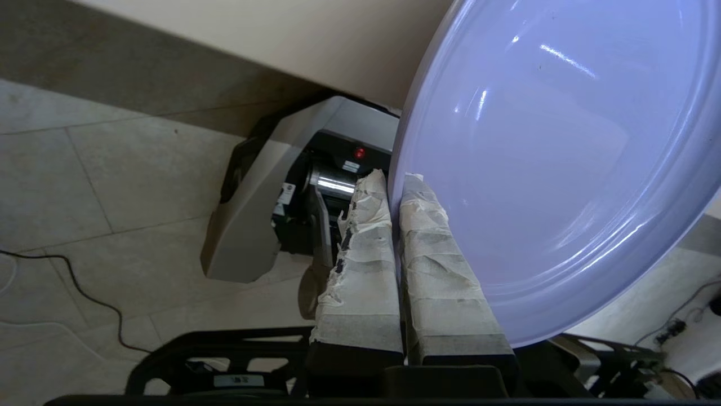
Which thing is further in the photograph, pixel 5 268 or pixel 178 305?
pixel 178 305

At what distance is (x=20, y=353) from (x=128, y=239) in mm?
549

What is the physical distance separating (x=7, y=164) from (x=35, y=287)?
1.303 ft

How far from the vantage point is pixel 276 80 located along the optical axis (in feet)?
3.313

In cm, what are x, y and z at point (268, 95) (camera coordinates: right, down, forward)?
(-26.0, -32.0, 102.6)

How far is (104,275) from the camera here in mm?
1129

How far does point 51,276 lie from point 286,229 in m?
0.711

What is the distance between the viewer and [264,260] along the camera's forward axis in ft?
3.278

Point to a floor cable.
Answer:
(84, 294)

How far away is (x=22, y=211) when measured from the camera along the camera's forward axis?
96.2 centimetres

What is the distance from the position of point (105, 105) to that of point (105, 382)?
3.443ft

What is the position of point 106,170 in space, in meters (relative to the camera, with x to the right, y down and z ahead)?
(-0.687, -0.105, 0.978)

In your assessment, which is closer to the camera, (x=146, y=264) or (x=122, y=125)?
(x=122, y=125)

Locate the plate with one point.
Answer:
(552, 170)

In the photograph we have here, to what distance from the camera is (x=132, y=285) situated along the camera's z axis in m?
1.177

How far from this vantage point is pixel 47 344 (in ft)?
3.891

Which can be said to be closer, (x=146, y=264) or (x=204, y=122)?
(x=204, y=122)

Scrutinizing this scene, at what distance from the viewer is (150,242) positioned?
3.680ft

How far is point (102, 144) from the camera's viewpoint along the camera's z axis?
0.945m
